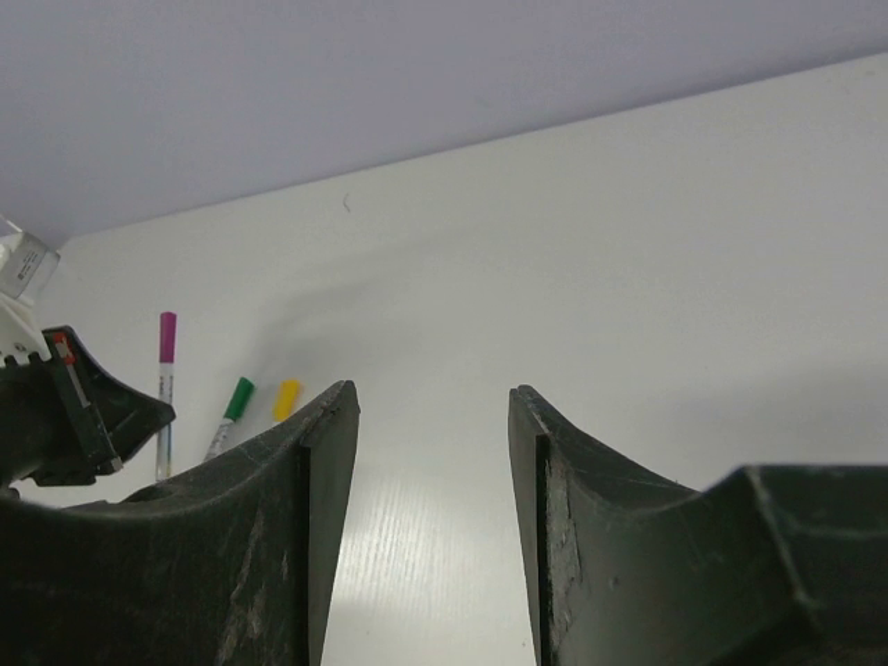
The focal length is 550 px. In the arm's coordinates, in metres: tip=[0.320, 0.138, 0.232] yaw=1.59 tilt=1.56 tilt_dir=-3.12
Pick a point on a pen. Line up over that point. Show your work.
Pen: pixel (244, 387)
Going straight down, the gripper lands at: (577, 589)
Gap right in the picture ~ -0.267 m
Gap up in the picture ~ 0.184 m
Picture right, in the arm's axes = (cos(yaw), sin(yaw)) = (cos(1.59), sin(1.59)) = (-0.019, 1.000)
Picture up, in the arm's axes = (-sin(yaw), cos(yaw)) = (-1.000, -0.019)
Move = gap right * picture right + gap up * picture up = -0.267 * (-0.019, 1.000) + 0.184 * (-1.000, -0.019) = (-0.179, -0.270) m
Goal = tip + move = (0.320, 0.138) + (-0.179, -0.270) = (0.141, -0.132) m
Length of the move = sqrt((-0.179)**2 + (-0.270)**2) = 0.324 m
Lined up before moving (within 0.02 m)? 0.324 >= 0.02, so no
